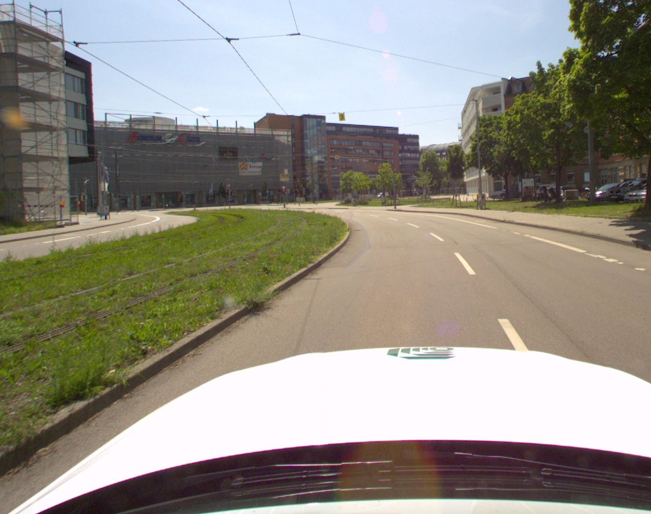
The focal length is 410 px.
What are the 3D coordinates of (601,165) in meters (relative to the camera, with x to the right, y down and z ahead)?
(38.65, -12.11, 49.21)

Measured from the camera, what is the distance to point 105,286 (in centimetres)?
741

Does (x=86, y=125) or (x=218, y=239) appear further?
(x=86, y=125)

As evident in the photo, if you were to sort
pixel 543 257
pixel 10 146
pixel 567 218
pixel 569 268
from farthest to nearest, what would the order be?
pixel 10 146 → pixel 567 218 → pixel 543 257 → pixel 569 268

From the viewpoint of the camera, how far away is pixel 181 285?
6.98 metres

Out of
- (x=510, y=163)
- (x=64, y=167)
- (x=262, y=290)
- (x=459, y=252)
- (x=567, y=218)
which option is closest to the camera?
(x=262, y=290)

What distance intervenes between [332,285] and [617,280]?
4859mm

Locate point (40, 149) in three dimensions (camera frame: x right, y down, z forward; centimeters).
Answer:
(-1738, -700, 2971)

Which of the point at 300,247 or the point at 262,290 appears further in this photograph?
the point at 300,247

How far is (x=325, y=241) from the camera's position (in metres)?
12.1

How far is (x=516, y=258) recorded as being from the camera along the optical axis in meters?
8.89

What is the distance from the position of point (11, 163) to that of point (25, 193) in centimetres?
189

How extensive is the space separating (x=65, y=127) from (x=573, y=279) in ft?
111

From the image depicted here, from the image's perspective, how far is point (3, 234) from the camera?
24307 mm

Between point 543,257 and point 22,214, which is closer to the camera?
point 543,257

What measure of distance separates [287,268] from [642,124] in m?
17.0

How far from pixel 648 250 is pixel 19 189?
32.8 metres

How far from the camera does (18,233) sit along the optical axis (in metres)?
24.4

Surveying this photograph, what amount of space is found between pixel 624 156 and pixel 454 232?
829cm

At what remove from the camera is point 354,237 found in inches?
608

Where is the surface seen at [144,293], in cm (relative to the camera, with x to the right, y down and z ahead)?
(-236, 44, 647)

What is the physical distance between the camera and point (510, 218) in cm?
2133

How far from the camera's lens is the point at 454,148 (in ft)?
123
